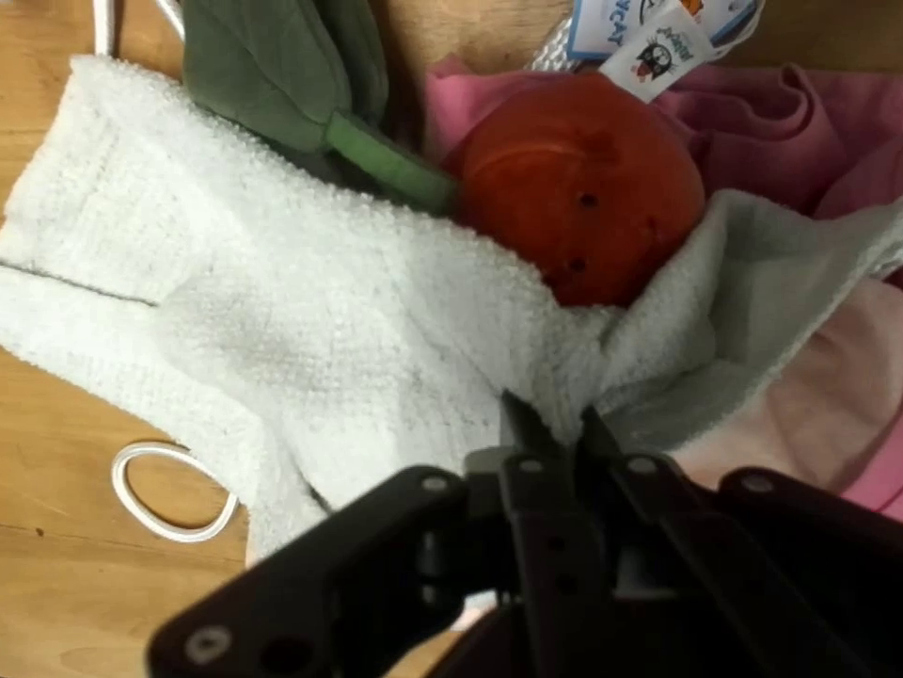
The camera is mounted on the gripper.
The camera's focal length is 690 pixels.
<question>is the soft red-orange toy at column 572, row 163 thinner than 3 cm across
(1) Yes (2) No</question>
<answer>2</answer>
